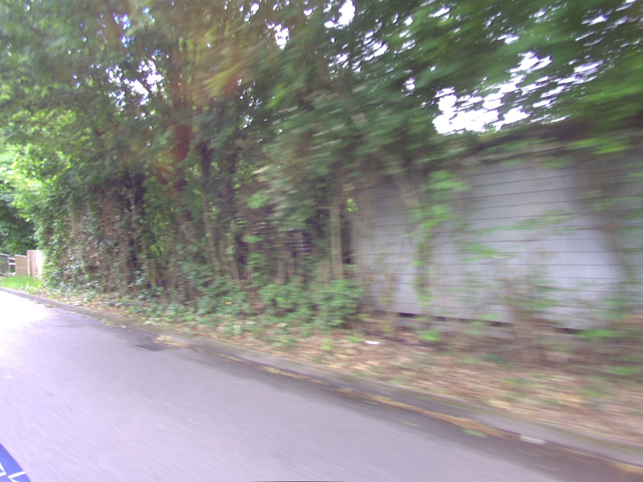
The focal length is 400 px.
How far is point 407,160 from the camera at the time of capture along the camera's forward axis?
433cm

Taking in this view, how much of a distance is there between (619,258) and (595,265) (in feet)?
2.12

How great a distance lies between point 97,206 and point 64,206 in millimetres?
2458

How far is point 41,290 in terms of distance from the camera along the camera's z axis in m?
12.1

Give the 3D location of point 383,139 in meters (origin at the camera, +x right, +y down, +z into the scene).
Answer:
(0.64, -1.02, 4.16)

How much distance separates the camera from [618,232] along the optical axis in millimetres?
3993

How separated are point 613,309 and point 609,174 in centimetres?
136

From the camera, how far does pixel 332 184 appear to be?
5.41m

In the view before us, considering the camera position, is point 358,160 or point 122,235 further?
point 122,235

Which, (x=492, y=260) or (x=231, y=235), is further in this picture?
(x=231, y=235)

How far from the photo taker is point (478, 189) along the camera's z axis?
4.94 meters

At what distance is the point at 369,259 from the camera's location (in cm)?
500

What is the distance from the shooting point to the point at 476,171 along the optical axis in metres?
4.57

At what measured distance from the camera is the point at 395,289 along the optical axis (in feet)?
16.2

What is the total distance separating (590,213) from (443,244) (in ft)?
4.76

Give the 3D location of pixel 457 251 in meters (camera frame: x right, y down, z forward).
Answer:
(1.59, 0.12, 4.80)

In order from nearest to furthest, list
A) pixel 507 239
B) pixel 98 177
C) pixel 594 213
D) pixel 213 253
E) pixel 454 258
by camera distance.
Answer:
pixel 594 213
pixel 507 239
pixel 454 258
pixel 213 253
pixel 98 177

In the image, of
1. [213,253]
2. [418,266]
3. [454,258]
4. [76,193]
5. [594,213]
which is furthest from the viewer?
[76,193]

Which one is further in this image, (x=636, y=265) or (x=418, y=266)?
(x=418, y=266)

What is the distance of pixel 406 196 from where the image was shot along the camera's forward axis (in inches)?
187

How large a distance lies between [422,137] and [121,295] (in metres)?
7.81

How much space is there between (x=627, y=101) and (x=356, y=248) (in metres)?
3.47

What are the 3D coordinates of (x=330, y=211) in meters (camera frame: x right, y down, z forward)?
(0.11, -0.39, 5.54)
